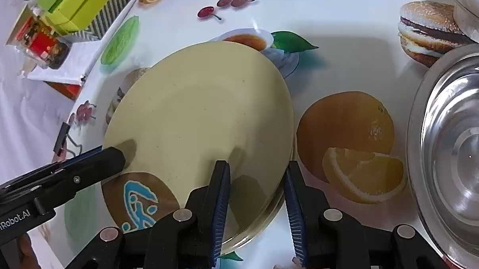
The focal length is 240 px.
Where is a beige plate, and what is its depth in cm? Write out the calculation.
Position in the image: (213, 102)
Endpoints: (170, 189), (263, 55)
Span in the image = √((263 - 170)² + (189 - 55)²) = 163 px
True span ≈ 10.3 cm
Depth = focal length × true span / span in the image = 240 × 10.3 / 163 = 15.2 cm
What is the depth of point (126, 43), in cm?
31.3
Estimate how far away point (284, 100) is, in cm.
13.3
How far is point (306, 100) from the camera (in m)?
0.171
